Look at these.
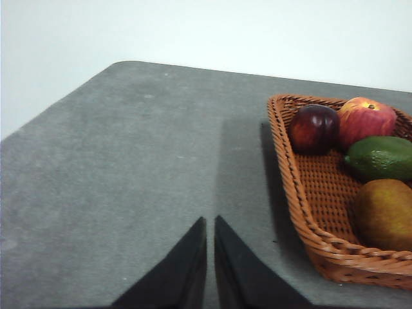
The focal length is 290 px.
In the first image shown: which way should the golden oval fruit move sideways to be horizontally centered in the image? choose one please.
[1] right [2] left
2

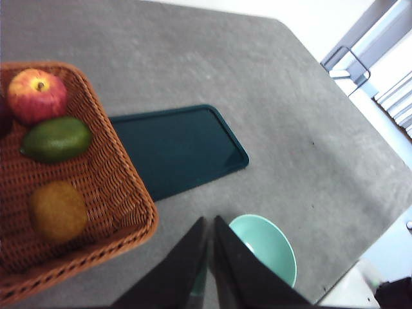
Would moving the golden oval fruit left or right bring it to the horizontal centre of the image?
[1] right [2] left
1

